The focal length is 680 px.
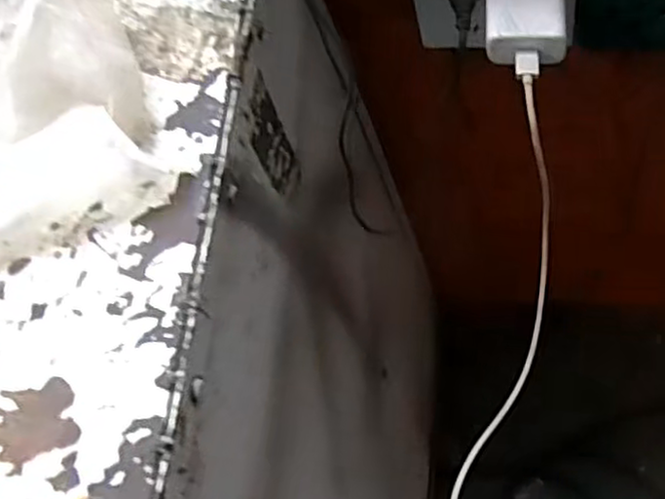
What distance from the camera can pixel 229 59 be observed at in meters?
0.383

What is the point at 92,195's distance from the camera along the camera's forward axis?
0.361 m

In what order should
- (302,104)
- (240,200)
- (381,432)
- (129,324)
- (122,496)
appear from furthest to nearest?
(381,432) → (302,104) → (240,200) → (129,324) → (122,496)

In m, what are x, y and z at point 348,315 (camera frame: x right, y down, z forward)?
(0.018, 0.055, 0.585)

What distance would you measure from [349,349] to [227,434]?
224 mm

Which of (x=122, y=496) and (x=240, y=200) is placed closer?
(x=122, y=496)

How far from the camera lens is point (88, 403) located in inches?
12.65

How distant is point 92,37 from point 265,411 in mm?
212

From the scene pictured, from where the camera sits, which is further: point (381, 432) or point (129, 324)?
point (381, 432)

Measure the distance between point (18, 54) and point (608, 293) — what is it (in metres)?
0.903

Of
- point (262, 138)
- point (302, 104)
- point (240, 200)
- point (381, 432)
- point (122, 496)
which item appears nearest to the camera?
point (122, 496)

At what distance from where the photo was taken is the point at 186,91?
381mm

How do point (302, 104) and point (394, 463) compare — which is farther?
point (394, 463)

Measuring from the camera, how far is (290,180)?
46.0cm

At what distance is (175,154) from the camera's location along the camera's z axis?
0.363 m

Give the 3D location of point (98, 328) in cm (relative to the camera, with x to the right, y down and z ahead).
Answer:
(-9.5, 3.5, 33.5)

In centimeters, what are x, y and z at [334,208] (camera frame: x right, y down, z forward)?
(0.7, -3.1, 53.9)

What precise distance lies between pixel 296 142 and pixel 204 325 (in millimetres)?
181

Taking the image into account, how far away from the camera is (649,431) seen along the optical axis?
1004 millimetres

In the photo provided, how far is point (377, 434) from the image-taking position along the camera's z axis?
0.661 metres

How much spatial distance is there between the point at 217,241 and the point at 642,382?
35.17 inches

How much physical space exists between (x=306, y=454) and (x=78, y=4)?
0.962 feet

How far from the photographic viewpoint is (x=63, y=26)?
1.165 feet
